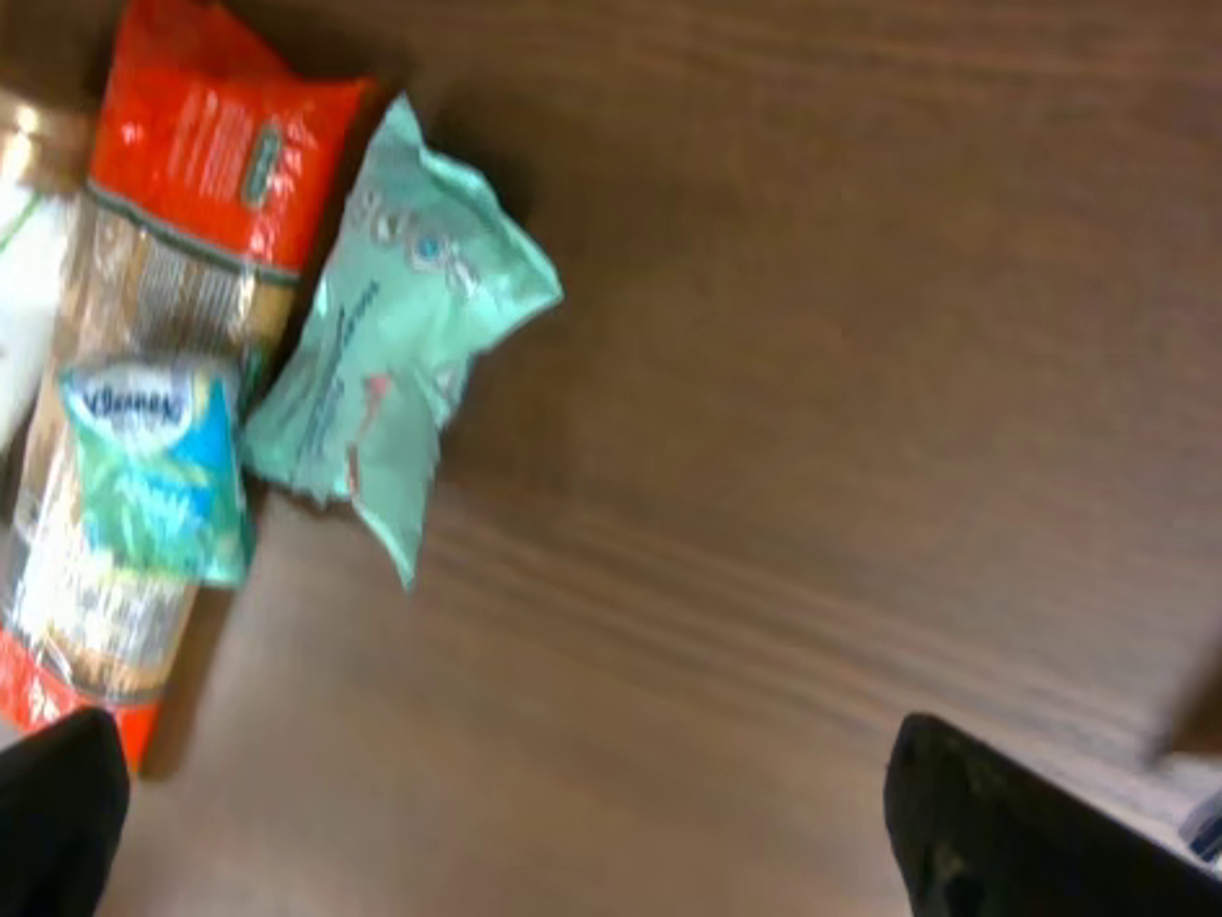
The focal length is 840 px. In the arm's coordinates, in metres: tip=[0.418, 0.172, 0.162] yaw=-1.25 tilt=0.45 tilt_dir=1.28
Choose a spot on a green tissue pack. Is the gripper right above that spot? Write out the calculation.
Green tissue pack: at (438, 278)
Going straight down, the gripper lands at: (717, 472)
Gap right in the image ≈ -0.071 m
Gap up in the image ≈ 0.055 m
Image right, in the arm's axes = (cos(yaw), sin(yaw)) = (cos(-1.25), sin(-1.25)) = (0.315, -0.949)
Image up, in the arm's axes = (-sin(yaw), cos(yaw)) = (0.949, 0.315)
Move = gap right · image right + gap up · image up = -0.071 · (0.315, -0.949) + 0.055 · (0.949, 0.315) = (0.030, 0.085) m
New position = tip + move = (0.418, 0.172) + (0.030, 0.085) = (0.448, 0.257) m
Distance to move = √(0.030² + 0.085²) = 0.090 m
Lined up (within 0.02 m)? 0.090 ≥ 0.02, so no
